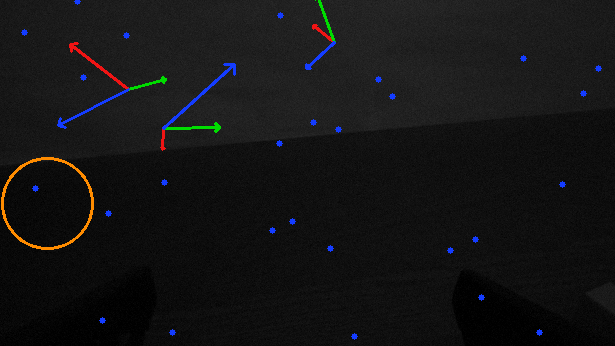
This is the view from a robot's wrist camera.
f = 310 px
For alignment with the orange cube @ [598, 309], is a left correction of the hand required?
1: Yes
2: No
2
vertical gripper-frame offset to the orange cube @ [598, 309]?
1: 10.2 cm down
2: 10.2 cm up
1
